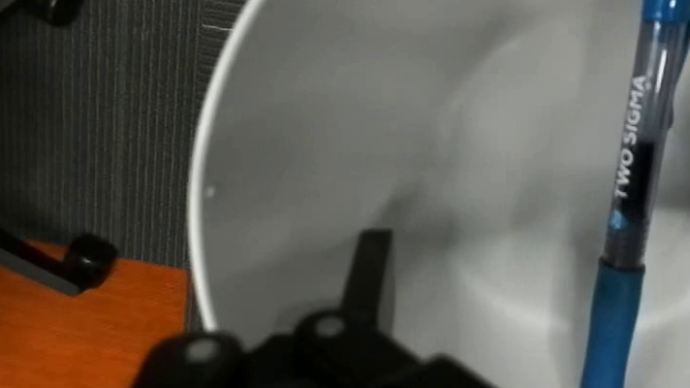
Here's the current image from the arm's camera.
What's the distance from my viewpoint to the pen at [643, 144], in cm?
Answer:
16 cm
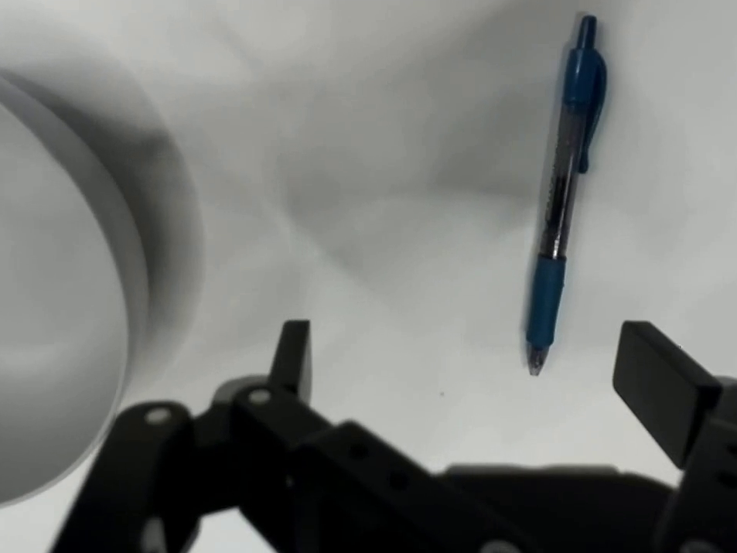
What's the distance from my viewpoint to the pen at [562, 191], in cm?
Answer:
22 cm
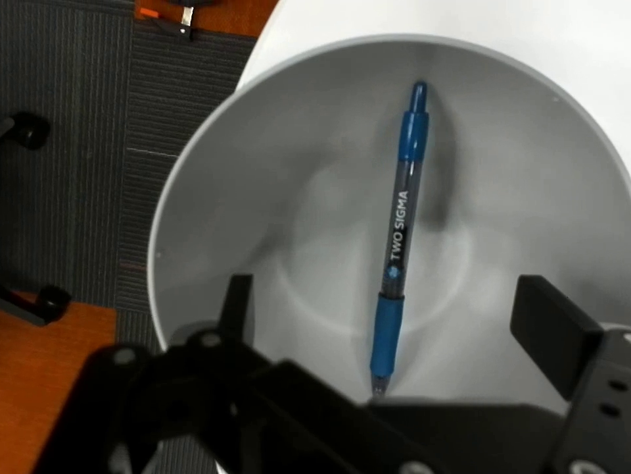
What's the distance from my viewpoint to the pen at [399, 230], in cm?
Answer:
20 cm
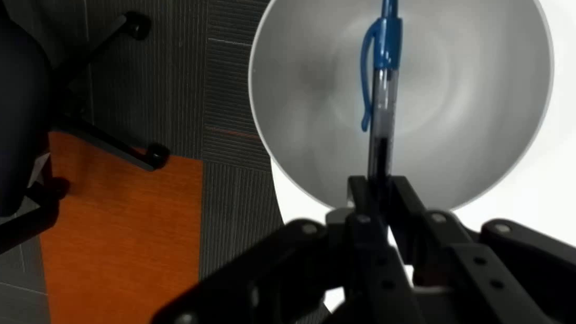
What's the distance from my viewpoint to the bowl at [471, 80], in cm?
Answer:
26 cm
